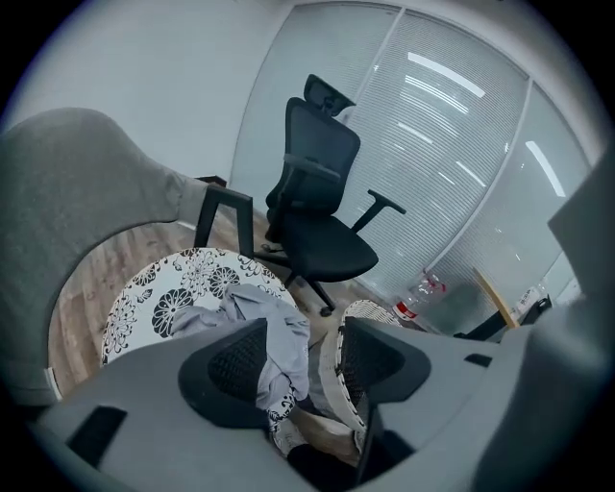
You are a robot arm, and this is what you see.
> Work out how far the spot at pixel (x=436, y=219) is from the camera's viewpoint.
81.8 centimetres.
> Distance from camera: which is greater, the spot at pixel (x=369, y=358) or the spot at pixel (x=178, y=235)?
The spot at pixel (x=178, y=235).
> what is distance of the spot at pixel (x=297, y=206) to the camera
80.6 centimetres.
